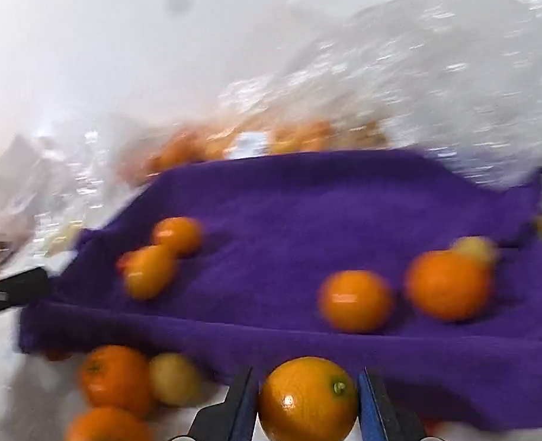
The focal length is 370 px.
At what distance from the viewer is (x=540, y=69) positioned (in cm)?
20.6

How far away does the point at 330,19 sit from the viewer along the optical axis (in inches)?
15.85

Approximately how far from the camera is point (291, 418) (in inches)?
3.82

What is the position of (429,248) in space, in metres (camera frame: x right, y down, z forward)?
(0.102, 0.016, 0.221)

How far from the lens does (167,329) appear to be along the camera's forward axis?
0.17 metres

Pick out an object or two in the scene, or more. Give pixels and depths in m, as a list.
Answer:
- orange kumquat [308,407]: 0.097 m

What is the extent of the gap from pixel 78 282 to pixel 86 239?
43 mm

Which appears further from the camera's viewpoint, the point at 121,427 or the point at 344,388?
the point at 121,427

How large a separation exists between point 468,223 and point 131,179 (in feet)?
1.26

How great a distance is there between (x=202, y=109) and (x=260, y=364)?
18.42 inches

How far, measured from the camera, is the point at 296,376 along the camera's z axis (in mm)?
105

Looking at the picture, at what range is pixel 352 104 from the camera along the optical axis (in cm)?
38.6

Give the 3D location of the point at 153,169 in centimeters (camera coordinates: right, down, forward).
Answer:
(-15.4, -7.1, 46.2)

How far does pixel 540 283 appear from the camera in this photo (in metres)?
0.15

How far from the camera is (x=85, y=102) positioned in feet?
2.01

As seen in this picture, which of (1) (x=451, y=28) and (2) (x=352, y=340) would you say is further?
(1) (x=451, y=28)

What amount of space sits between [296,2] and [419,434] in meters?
0.47

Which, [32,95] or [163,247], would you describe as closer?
[163,247]
